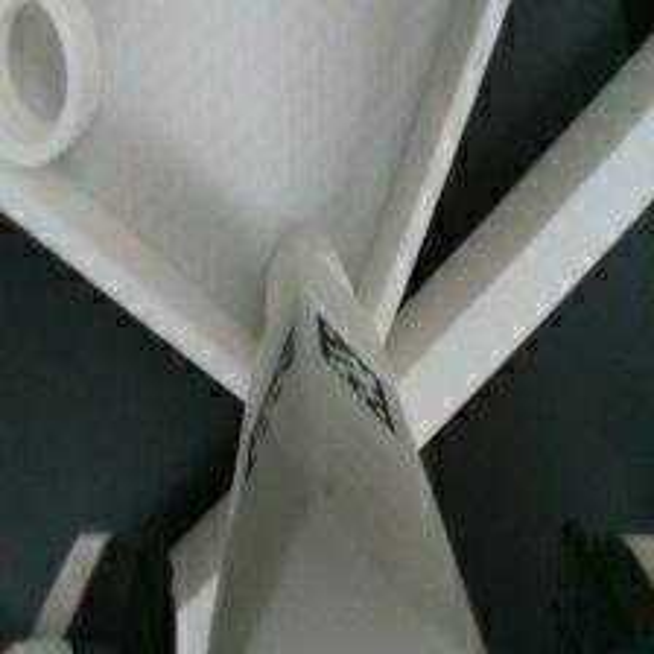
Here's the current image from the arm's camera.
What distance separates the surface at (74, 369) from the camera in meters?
Around 0.184 metres
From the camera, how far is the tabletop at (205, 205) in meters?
Around 0.180 metres
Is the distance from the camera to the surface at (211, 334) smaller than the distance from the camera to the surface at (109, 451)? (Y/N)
Y
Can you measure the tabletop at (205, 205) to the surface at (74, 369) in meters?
Around 0.064 metres
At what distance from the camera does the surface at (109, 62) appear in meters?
Around 0.165 metres
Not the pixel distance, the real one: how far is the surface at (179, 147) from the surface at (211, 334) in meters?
Around 0.043 metres
